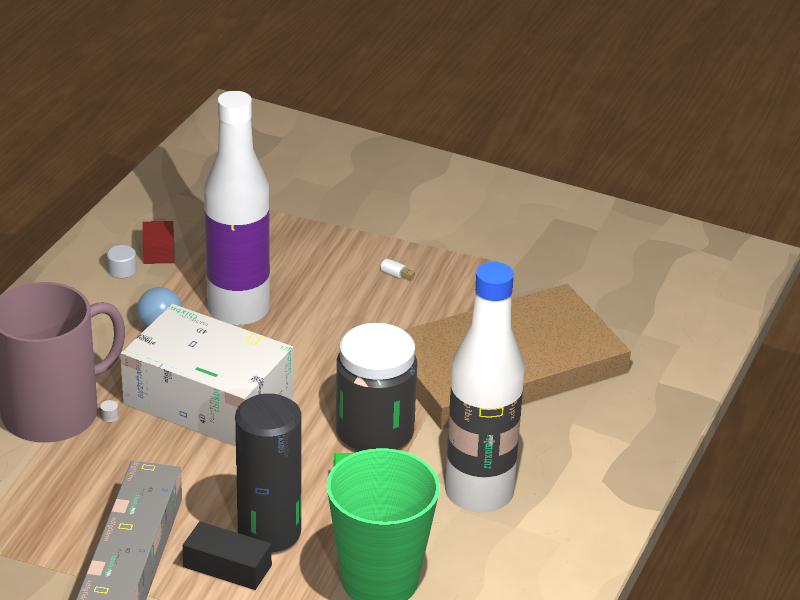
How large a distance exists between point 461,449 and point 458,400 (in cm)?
4.9

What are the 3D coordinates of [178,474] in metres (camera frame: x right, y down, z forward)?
(-0.186, 0.147, 1.733)

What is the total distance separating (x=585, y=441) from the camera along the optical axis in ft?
6.032

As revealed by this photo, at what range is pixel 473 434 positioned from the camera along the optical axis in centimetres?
171.0

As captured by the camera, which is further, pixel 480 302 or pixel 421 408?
pixel 421 408

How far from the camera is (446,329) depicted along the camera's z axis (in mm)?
1919

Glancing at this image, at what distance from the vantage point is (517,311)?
1945 millimetres

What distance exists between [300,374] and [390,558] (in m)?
0.322

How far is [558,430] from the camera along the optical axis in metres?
1.850

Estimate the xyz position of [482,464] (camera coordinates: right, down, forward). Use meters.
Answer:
(0.069, 0.138, 1.728)

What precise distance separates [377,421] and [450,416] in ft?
0.283

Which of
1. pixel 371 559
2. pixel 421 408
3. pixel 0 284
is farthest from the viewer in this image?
pixel 0 284

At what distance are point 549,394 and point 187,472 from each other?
1.118 ft

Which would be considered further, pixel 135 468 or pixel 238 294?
pixel 238 294

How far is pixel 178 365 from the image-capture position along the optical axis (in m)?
1.812

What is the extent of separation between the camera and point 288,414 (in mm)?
1648

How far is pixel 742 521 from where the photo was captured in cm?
276.6
